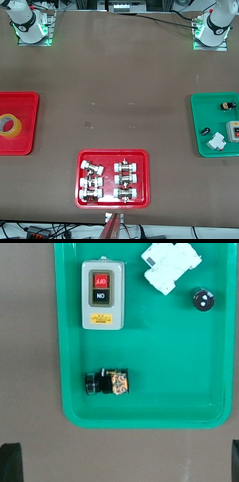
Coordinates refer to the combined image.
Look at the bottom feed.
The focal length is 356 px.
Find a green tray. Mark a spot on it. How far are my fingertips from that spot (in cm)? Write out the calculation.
Where the fingertips would meet: pixel (129, 448), depth ~ 16.4 cm
Green tray: pixel (68, 366), depth ~ 54.1 cm
Ahead = object depth - fingertip depth = 54.1 - 16.4 = 37.7 cm
Right of the fingertips ~ -11.6 cm
Down from the fingertips ~ 1.8 cm
Distance = sqrt(ahead**2 + right**2 + down**2) = sqrt(37.7**2 + (-11.6)**2 + 1.8**2) = 39.5 cm
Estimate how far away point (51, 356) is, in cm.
57.0
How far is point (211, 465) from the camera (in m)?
0.60
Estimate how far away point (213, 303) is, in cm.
49.7
